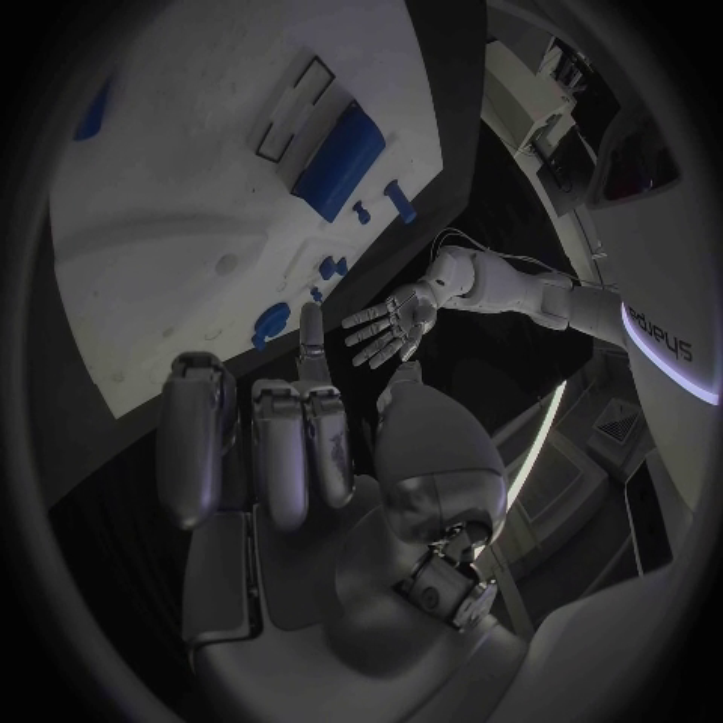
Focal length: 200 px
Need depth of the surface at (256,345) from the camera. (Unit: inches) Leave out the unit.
11.9
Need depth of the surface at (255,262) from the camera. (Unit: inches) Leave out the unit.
6.3
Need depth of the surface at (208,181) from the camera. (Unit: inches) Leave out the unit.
3.3
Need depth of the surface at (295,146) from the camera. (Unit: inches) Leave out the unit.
3.8
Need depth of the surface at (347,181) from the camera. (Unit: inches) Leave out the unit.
4.5
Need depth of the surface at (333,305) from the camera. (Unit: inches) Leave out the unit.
19.4
